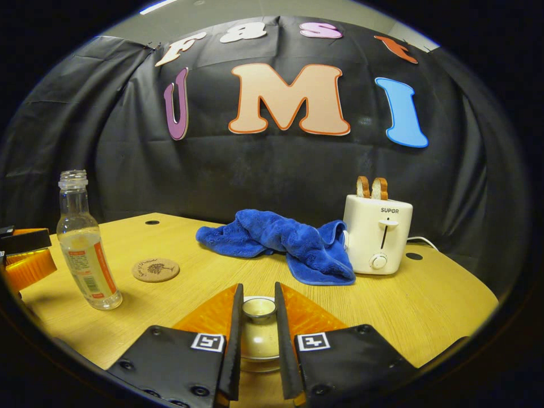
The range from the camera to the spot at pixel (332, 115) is 0.508 meters.
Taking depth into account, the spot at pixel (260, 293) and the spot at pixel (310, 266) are 0.128 meters apart.
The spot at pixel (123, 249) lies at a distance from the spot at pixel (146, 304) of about 0.251 meters.
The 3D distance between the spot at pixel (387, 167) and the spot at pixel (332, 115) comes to 0.258 meters.
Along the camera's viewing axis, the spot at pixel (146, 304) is 0.177 meters out.
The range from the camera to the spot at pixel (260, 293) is 0.264 meters.
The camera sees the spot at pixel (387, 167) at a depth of 0.494 meters.
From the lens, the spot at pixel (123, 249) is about 0.333 meters away.
